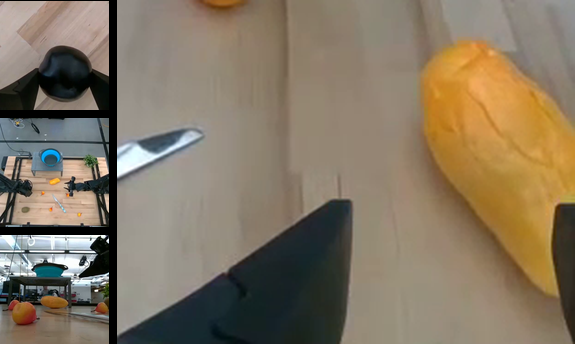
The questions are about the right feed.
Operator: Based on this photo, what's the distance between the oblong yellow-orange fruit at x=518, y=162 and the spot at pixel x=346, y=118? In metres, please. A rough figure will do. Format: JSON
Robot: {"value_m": 0.09}
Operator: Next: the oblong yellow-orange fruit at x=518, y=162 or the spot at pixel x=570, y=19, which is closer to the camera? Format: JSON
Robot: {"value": "oblong yellow-orange fruit at x=518, y=162"}
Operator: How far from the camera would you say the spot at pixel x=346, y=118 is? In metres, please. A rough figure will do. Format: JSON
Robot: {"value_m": 0.29}
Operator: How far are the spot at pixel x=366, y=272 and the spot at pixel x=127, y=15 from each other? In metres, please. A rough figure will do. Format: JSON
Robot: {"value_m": 0.17}
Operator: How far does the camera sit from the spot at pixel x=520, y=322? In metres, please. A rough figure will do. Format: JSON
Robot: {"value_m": 0.24}
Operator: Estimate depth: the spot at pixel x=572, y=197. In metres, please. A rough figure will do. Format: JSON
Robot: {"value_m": 0.22}
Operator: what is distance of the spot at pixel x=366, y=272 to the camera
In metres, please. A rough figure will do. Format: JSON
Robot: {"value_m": 0.24}
